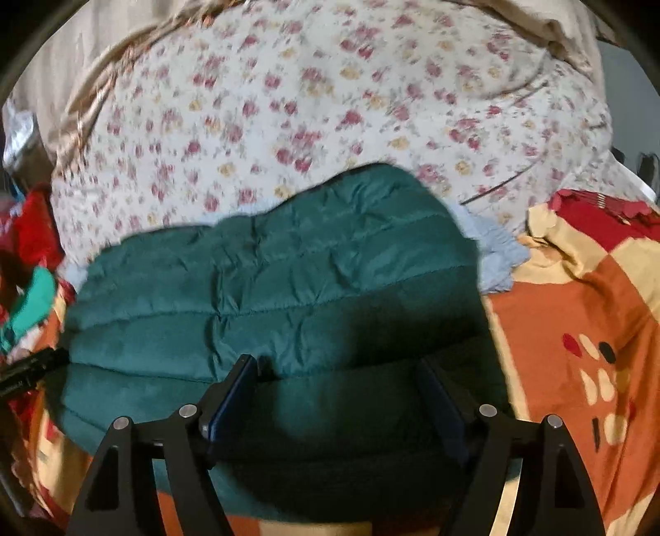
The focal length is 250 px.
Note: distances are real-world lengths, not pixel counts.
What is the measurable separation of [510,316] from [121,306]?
35.9 centimetres

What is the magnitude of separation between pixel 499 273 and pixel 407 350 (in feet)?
0.613

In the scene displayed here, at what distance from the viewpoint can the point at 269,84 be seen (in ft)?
0.937

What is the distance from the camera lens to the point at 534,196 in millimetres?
290

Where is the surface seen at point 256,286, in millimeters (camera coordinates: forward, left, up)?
(163, 50, 3)

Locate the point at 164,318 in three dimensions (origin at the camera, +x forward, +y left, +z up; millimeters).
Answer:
(137, 107, -17)

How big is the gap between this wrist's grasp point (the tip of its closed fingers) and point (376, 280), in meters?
0.050

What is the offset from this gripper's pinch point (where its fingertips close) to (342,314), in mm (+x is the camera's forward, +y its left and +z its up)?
(0, -4, 25)

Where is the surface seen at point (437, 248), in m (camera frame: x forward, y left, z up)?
(0.137, -0.061, 0.025)

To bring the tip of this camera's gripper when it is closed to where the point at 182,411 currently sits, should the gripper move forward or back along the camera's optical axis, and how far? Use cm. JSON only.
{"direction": "back", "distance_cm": 6.4}

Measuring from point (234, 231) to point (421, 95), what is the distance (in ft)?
1.150

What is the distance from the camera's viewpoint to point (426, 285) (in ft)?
0.415

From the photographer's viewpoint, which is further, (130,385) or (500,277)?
(500,277)

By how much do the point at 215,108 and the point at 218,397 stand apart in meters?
0.430

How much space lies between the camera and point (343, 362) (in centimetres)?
11.2

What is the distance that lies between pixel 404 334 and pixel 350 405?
4.1 centimetres

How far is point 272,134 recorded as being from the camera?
31.4cm

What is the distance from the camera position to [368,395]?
9.8cm

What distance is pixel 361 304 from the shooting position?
0.430 feet

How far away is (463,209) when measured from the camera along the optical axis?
283 millimetres

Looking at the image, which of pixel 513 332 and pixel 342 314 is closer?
pixel 342 314

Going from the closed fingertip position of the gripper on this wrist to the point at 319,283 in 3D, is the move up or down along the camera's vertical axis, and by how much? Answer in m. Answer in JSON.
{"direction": "up", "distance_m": 0.041}

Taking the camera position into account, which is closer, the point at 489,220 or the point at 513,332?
the point at 513,332

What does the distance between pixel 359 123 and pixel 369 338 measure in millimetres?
329

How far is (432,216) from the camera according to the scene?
6.31 inches

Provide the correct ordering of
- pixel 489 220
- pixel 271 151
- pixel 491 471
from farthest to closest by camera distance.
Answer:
pixel 271 151 > pixel 489 220 > pixel 491 471

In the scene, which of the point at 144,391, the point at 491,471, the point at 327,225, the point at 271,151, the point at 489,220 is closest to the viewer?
the point at 491,471
